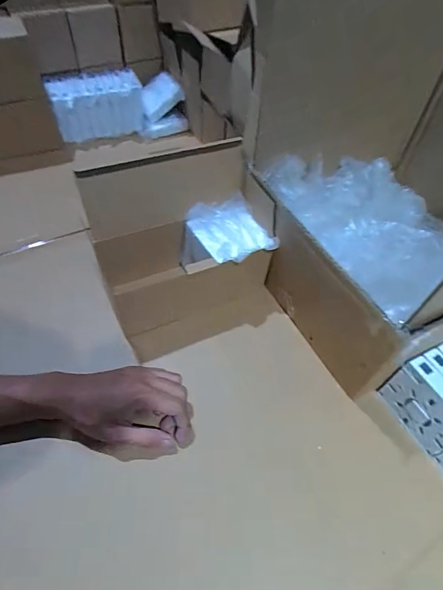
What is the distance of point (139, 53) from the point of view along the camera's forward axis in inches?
30.31

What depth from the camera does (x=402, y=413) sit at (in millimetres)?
435

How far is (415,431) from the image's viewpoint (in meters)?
0.426

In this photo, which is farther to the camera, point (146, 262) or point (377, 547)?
point (146, 262)

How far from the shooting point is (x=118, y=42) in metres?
0.703

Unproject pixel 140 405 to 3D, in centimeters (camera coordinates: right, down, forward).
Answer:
(-8.3, 11.4, 37.6)

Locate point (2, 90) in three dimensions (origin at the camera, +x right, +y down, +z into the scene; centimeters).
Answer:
(-38.5, -35.9, 64.2)

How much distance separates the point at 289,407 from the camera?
1.497 ft

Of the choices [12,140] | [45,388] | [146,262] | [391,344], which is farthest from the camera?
[12,140]

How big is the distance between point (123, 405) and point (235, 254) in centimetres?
21.8

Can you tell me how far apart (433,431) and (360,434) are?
0.077m

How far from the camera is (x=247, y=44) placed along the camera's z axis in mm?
518

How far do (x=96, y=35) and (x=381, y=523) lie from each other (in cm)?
89.3

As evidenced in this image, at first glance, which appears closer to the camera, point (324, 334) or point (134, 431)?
point (134, 431)

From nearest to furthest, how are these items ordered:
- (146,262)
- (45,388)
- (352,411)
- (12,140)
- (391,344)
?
(391,344)
(45,388)
(352,411)
(146,262)
(12,140)

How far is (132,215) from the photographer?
463 mm

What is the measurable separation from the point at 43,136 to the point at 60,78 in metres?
0.114

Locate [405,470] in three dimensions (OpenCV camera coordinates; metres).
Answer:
(0.207, 0.197, 0.410)

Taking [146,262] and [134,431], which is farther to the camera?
[146,262]

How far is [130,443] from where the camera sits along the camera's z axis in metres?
0.385

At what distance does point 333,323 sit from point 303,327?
0.061m

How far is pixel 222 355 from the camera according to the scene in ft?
1.568

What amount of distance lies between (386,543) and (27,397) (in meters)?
0.393
